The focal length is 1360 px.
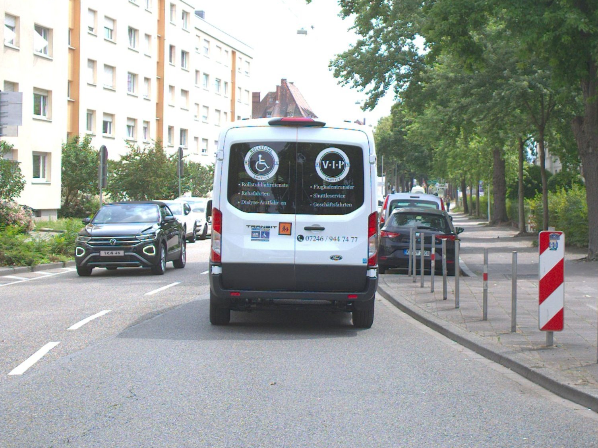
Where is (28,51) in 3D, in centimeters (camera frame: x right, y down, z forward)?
(-1124, -712, 5667)

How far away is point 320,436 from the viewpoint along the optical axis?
8.86m

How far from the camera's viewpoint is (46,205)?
5946cm

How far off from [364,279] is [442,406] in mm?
4831

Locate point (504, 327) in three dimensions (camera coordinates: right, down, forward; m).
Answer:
(2.40, 1.21, 15.90)

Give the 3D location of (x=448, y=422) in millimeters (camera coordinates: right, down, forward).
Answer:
(1061, 1398, 9658)

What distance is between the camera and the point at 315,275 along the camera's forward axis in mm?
15151

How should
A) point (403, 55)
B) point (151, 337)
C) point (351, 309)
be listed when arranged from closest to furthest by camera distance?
point (151, 337) → point (351, 309) → point (403, 55)

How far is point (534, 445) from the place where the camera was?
877 cm

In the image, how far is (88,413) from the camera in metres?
9.58

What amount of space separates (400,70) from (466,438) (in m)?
66.4

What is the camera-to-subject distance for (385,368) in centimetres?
1268

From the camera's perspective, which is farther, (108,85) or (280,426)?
(108,85)

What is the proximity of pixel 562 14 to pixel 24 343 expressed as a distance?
18679 millimetres

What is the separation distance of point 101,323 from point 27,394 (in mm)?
6435

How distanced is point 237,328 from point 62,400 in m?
6.08

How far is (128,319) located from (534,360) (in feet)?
19.9

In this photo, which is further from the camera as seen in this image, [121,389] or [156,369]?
[156,369]

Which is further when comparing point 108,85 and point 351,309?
point 108,85

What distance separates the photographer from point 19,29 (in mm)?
55516

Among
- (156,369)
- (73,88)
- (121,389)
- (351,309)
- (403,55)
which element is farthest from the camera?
(403,55)

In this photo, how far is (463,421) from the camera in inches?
382

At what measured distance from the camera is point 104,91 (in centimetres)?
7558
